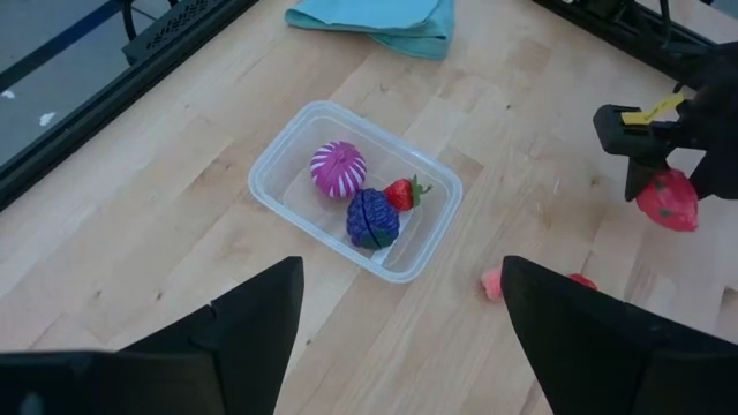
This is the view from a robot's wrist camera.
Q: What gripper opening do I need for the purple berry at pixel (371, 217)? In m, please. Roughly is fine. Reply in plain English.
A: In reality, the purple berry at pixel (371, 217) is 0.05 metres wide.
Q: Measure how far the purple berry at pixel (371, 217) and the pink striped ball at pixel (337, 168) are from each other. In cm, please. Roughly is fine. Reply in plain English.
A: The pink striped ball at pixel (337, 168) lies at a distance from the purple berry at pixel (371, 217) of about 6 centimetres.
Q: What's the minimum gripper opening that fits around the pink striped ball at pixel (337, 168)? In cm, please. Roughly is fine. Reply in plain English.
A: The real-world width of the pink striped ball at pixel (337, 168) is close to 5 centimetres.
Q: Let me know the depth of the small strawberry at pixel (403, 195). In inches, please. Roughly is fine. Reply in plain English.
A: The range from the camera to the small strawberry at pixel (403, 195) is 14 inches.
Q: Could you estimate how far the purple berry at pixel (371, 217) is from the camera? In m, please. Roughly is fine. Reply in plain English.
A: In this image, the depth of the purple berry at pixel (371, 217) is roughly 0.33 metres.
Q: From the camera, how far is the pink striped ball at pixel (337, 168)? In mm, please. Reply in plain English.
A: The distance between the lens and the pink striped ball at pixel (337, 168) is 348 millimetres.
